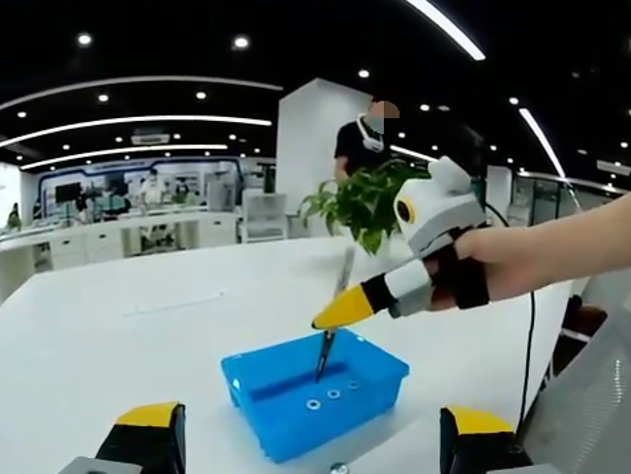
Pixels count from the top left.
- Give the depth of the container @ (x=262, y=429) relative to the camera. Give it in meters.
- About 0.18 m
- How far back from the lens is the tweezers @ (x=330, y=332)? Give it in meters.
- About 0.22 m
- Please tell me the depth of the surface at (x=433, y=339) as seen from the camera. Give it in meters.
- About 0.42 m
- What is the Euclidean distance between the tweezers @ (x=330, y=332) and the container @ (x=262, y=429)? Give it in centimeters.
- About 10 cm
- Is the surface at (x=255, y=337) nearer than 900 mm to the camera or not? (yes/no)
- Yes
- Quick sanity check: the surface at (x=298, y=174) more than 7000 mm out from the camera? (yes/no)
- No
